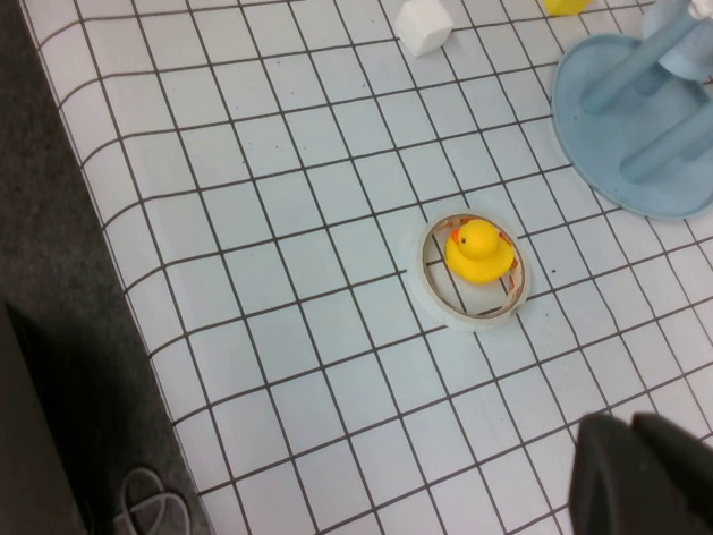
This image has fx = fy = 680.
Where along the depth axis is pixel <357, 417>, counting from the camera? Report lengths in mm.
Answer:
roughly 445 mm
How far does the camera sit from the point at <277, 279>? Report lengths in mm.
Answer:
roughly 461 mm
What distance separates pixel <461, 398> from the camera? Report lengths in mm.
Answer:
roughly 472 mm
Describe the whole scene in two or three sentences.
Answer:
A table covered with a white cloth with a dark grid pattern is seen from above, with a small yellow toy duck sitting inside a roll of tape. A light blue object with a round base and thick bars is at the upper right, and a white block and part of a yellow object are near the top edge. Dark floor shows on the left, along with a bit of pale cable at the lower left.
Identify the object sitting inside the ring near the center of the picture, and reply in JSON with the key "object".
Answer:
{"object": "yellow toy duck"}
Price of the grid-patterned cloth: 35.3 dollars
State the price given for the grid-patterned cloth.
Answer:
35.3 dollars
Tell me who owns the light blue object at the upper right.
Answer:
Can't tell from the photo.
